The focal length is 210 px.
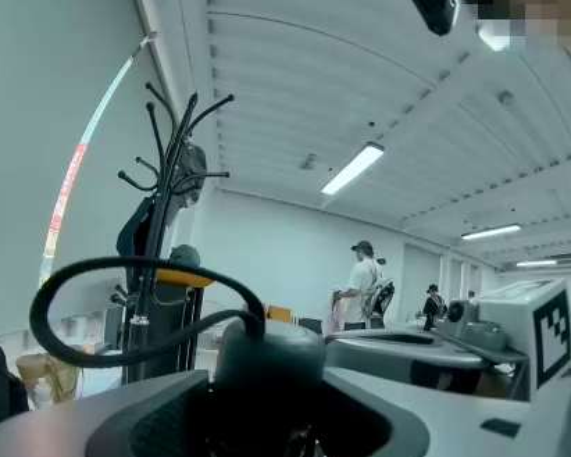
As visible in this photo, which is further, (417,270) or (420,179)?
(417,270)

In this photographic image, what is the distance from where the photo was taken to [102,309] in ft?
3.263

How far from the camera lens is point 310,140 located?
2.513 metres

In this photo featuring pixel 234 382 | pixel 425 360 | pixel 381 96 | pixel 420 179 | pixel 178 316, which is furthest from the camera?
pixel 420 179

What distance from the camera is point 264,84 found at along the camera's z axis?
1793mm

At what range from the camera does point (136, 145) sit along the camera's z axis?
49.68 inches

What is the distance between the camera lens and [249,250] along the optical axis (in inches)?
138.88

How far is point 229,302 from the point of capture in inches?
126.72

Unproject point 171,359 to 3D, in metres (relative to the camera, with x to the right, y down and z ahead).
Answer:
(-0.631, 0.711, 0.907)

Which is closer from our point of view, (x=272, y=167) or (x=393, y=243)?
(x=272, y=167)

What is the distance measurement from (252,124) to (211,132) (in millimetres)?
505

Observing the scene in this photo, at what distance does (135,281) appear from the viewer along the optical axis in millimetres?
458

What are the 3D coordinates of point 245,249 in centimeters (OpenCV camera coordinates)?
(-68.5, 34.5, 351.6)

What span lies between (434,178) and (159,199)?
3278 mm

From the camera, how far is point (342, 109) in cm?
196.9

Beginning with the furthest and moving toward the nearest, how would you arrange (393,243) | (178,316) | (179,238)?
(393,243) → (179,238) → (178,316)

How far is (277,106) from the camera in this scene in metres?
2.042

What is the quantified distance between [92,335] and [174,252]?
31.41 inches

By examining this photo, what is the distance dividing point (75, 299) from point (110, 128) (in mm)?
974

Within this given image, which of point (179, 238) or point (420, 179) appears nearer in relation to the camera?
point (179, 238)

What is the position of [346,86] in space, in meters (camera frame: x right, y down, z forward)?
(0.544, -1.249, 1.721)

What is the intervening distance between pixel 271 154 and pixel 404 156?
1.682m

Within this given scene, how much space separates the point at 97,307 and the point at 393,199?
13.343ft
